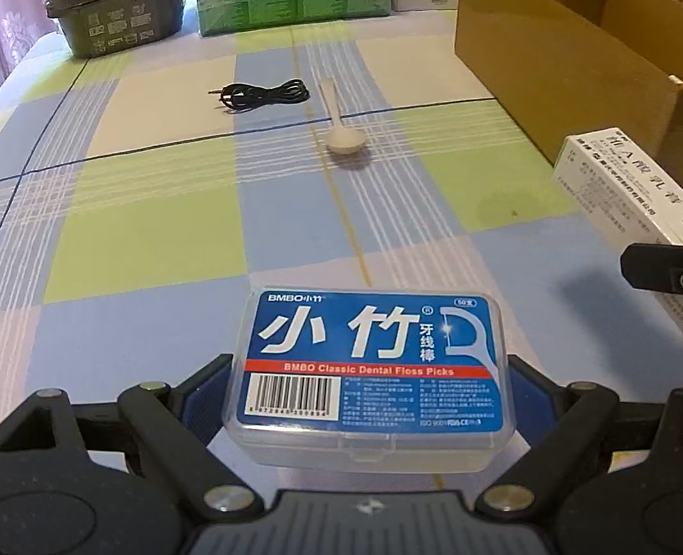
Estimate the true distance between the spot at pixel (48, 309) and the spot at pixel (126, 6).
I'd say 43.8 cm.
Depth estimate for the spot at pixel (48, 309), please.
It's 27.7 cm away.
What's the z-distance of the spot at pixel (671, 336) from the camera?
About 24.8 cm from the camera.
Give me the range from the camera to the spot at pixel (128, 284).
Depth: 29.1 cm.
